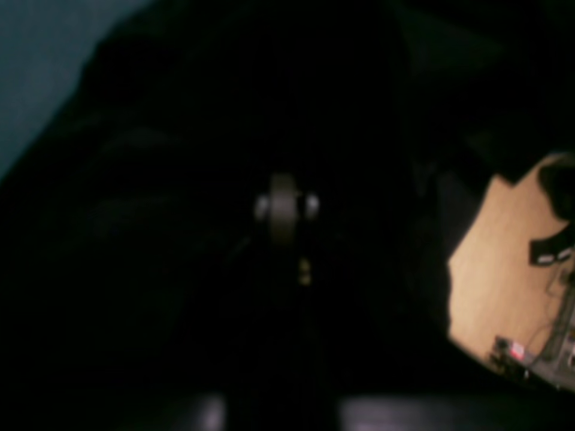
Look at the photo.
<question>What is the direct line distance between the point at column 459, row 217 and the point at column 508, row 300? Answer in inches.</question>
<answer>52.6 inches.</answer>
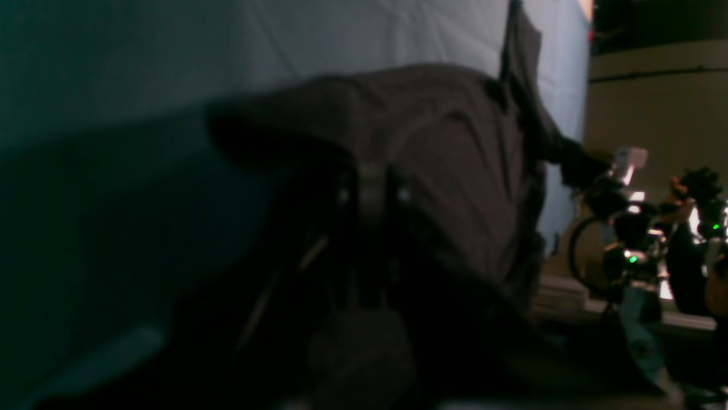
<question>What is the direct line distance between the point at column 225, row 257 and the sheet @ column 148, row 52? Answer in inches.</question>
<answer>3.8 inches.</answer>
